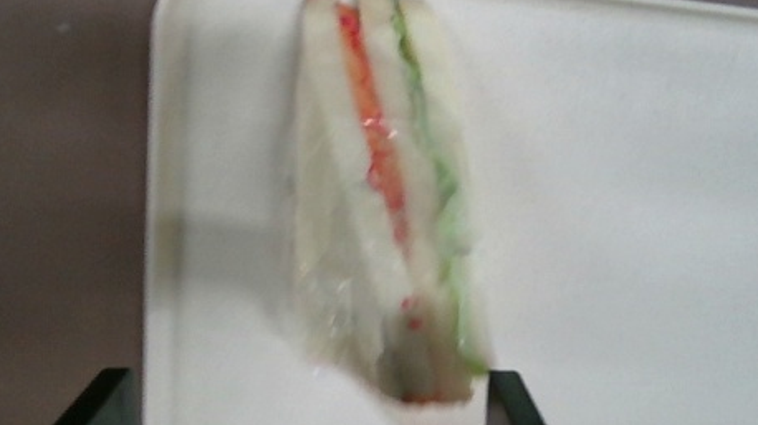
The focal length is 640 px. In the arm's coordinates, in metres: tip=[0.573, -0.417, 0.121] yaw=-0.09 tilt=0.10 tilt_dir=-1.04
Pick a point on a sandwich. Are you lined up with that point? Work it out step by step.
Sandwich: at (383, 242)
Spot straight below the gripper: (317, 266)
Gap right in the picture ≈ 0.021 m
Gap up in the picture ≈ 0.025 m
Picture right, in the arm's axes = (cos(yaw), sin(yaw)) = (cos(-0.09), sin(-0.09)) = (0.996, -0.090)
Picture up, in the arm's axes = (-sin(yaw), cos(yaw)) = (0.090, 0.996)
Move = gap right × picture right + gap up × picture up = 0.021 × (0.996, -0.090) + 0.025 × (0.090, 0.996) = (0.023, 0.023) m
Goal = tip + move = (0.573, -0.417) + (0.023, 0.023) = (0.596, -0.394) m
Distance to move = √(0.023² + 0.023²) = 0.033 m
Lined up (within 0.02 m)? 0.033 ≥ 0.02, so no
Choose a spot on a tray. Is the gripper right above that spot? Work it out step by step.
Tray: at (681, 159)
Spot straight below the gripper: (317, 266)
Gap right in the picture ≈ 0.159 m
Gap up in the picture ≈ 0.028 m
Picture right, in the arm's axes = (cos(yaw), sin(yaw)) = (cos(-0.09), sin(-0.09)) = (0.996, -0.090)
Picture up, in the arm's axes = (-sin(yaw), cos(yaw)) = (0.090, 0.996)
Move = gap right × picture right + gap up × picture up = 0.159 × (0.996, -0.090) + 0.028 × (0.090, 0.996) = (0.161, 0.014) m
Goal = tip + move = (0.573, -0.417) + (0.161, 0.014) = (0.734, -0.403) m
Distance to move = √(0.161² + 0.014²) = 0.162 m
Lined up (within 0.02 m)? 0.162 ≥ 0.02, so no
